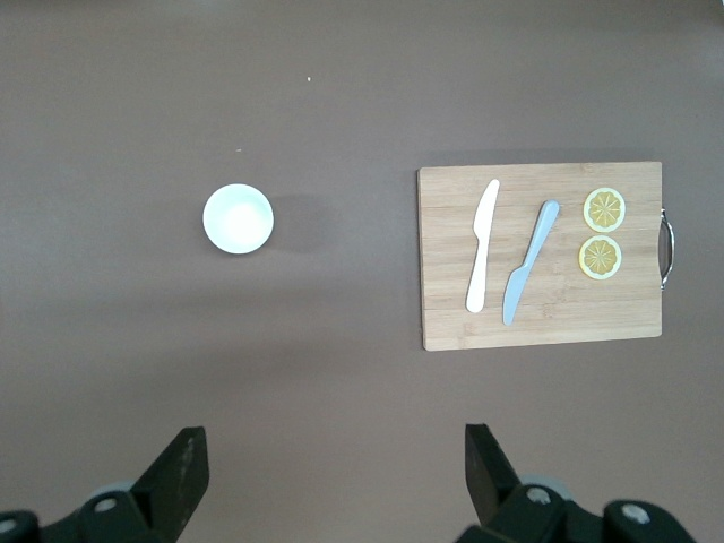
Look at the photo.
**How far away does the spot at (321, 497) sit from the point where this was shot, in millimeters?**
586 mm

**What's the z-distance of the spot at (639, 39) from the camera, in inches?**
22.9 in

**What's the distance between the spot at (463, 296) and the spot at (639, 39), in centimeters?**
42.1 cm

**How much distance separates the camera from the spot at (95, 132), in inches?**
21.3 in

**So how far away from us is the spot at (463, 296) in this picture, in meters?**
0.569 m

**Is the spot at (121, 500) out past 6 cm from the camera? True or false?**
true

